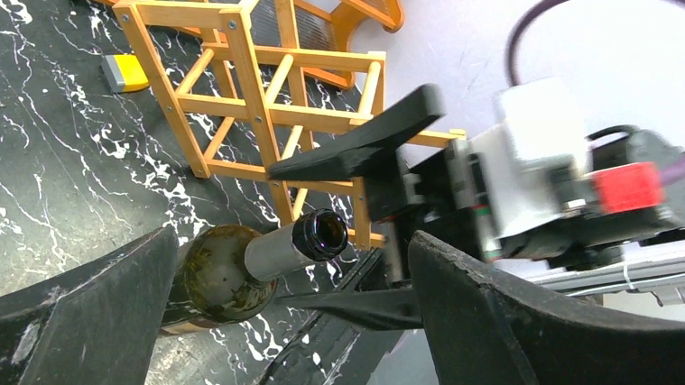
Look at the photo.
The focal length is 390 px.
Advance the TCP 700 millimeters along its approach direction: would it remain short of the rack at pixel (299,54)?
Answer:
no
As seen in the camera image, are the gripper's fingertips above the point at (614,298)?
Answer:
yes
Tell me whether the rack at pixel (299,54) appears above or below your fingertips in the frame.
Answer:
above
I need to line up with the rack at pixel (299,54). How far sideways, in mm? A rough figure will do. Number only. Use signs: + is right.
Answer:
+7
